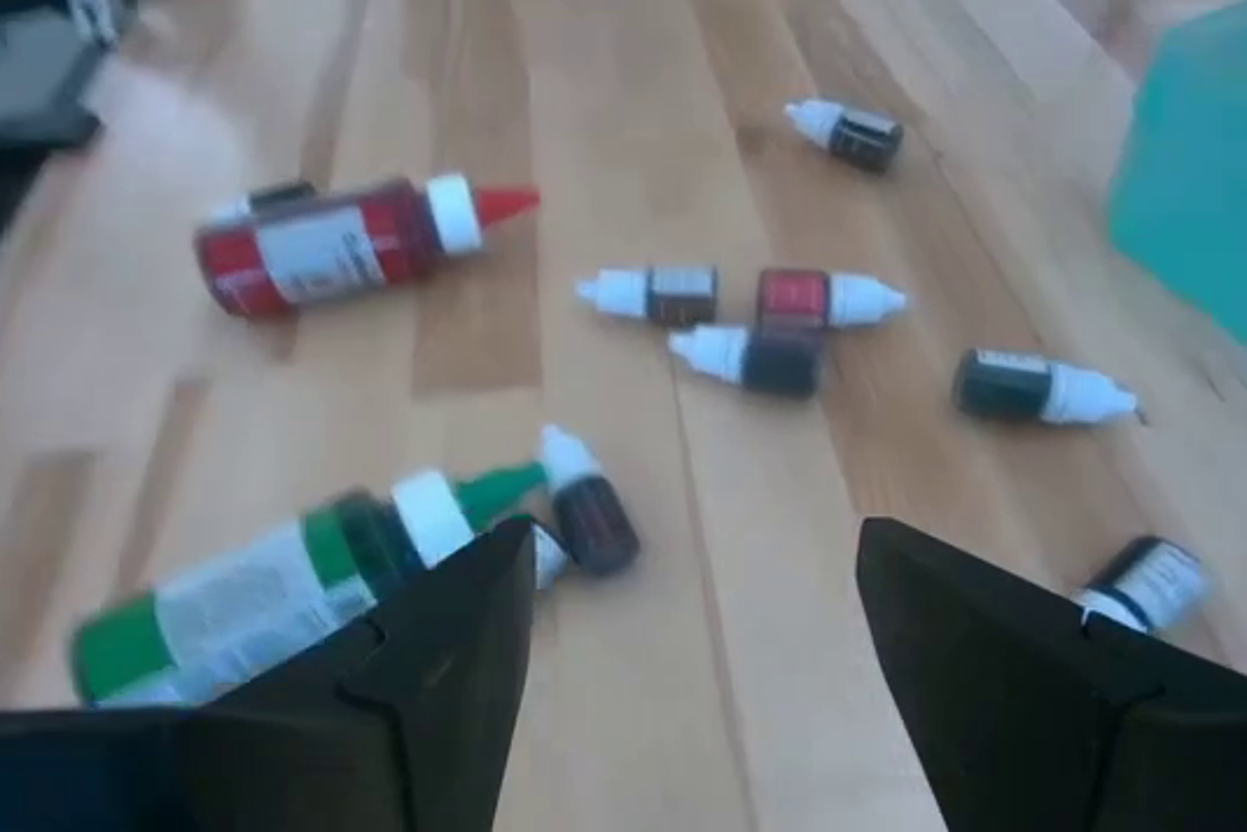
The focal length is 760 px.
- Would you say the red bottle at (304,248) is wider than 2 centimeters?
- yes
- Can u tell how long the red bottle at (304,248) is
- approx. 12.0 centimeters
- I want the one farther from the camera, the green bottle at (185,641) or the red bottle at (304,248).
- the red bottle
